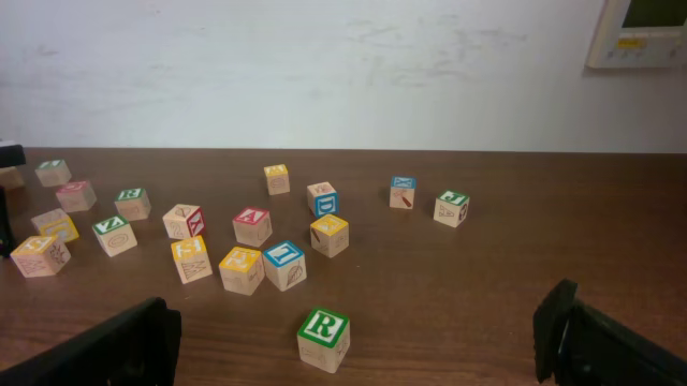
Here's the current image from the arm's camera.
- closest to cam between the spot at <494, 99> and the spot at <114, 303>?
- The spot at <114, 303>, I think.
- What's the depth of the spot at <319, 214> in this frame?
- The spot at <319, 214> sits about 44.3 cm away.
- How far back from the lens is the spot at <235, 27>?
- That's 54.9 cm.
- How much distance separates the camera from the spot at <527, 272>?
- It's roughly 34.8 cm from the lens.
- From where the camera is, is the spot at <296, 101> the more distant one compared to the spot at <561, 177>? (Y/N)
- Y
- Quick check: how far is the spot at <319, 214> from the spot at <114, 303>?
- It comes to 23.3 cm.
